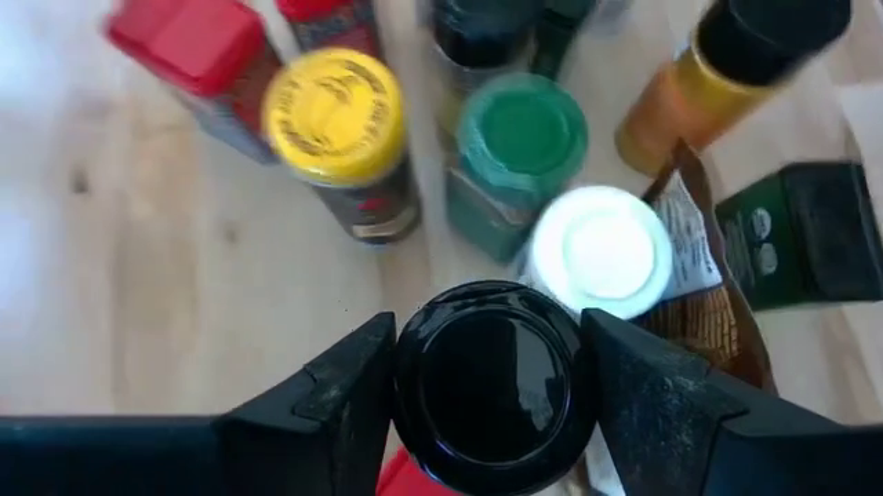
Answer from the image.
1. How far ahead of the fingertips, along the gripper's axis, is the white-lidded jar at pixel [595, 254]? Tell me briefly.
0.042 m ahead.
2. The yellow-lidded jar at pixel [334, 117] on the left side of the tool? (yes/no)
yes
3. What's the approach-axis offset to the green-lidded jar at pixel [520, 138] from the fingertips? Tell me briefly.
Close to 0.064 m.
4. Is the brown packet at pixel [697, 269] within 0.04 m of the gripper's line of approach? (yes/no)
no
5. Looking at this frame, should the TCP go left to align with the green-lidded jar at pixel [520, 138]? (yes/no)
no
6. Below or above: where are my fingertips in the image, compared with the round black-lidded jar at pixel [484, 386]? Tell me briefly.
The fingertips appear above the round black-lidded jar at pixel [484, 386] in the image.
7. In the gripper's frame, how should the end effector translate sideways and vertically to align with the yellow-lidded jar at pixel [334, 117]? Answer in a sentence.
Shift 0.049 m to the left and 0.046 m up.
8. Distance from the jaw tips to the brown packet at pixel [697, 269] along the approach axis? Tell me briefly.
Roughly 0.045 m.
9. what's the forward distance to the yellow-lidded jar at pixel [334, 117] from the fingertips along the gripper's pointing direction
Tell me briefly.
About 0.067 m, forward only.
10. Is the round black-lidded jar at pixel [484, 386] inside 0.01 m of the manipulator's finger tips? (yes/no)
no
